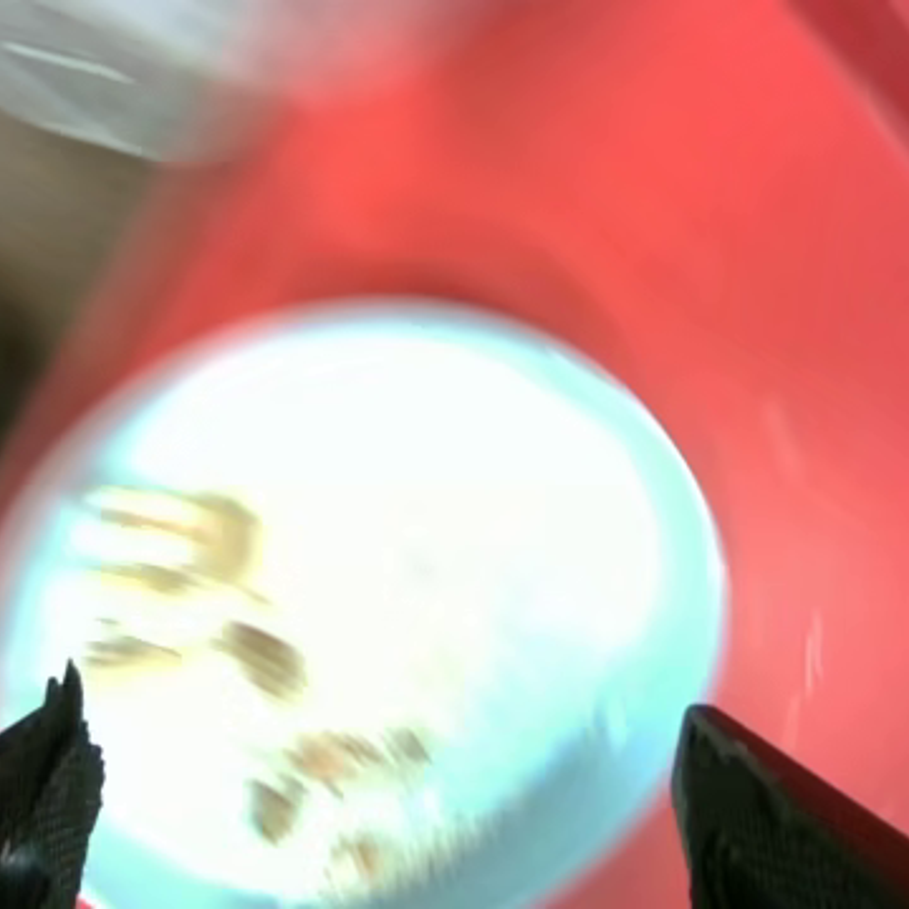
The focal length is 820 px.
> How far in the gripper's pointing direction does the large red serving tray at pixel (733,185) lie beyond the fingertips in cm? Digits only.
14.8
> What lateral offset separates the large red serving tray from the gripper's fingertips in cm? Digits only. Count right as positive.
9.0
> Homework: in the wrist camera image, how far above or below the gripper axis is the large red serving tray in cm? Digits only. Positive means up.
4.3
